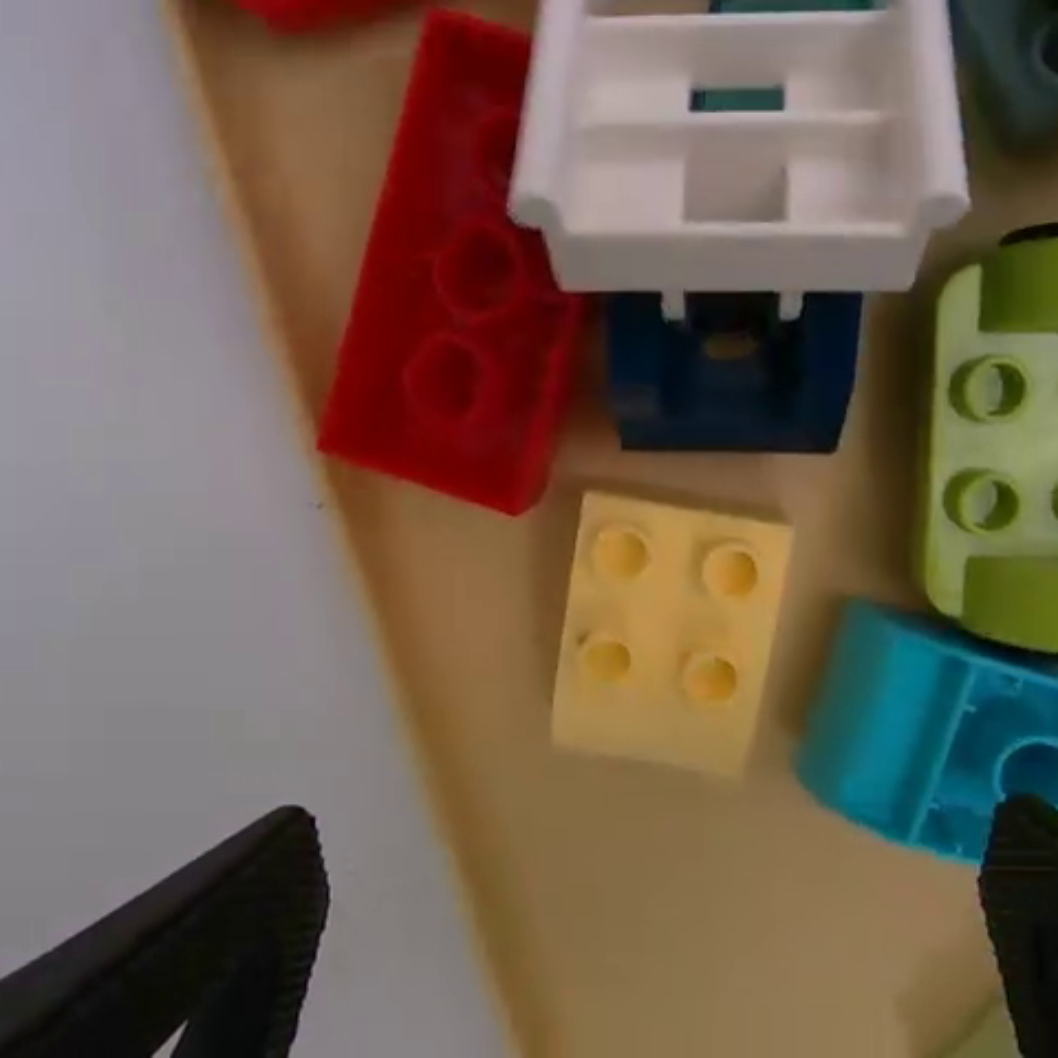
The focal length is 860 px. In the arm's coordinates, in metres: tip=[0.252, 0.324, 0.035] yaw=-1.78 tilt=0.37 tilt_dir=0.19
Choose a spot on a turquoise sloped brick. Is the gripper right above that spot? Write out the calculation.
Turquoise sloped brick: at (1008, 737)
Where the gripper would land: (691, 733)
Offset right in the picture ≈ 0.045 m
Offset up in the picture ≈ 0.002 m
Picture right, in the arm's axes = (cos(yaw), sin(yaw)) = (cos(-1.78), sin(-1.78)) = (-0.208, -0.978)
Picture up, in the arm's axes = (-sin(yaw), cos(yaw)) = (0.978, -0.208)
Move = offset right * picture right + offset up * picture up = 0.045 * (-0.208, -0.978) + 0.002 * (0.978, -0.208) = (-0.007, -0.044) m
Target = tip + move = (0.252, 0.324) + (-0.007, -0.044) = (0.245, 0.280) m
Length of the move = sqrt((-0.007)^2 + (-0.044)^2) = 0.045 m
Lined up (within 0.02 m)? 0.045 >= 0.02, so no
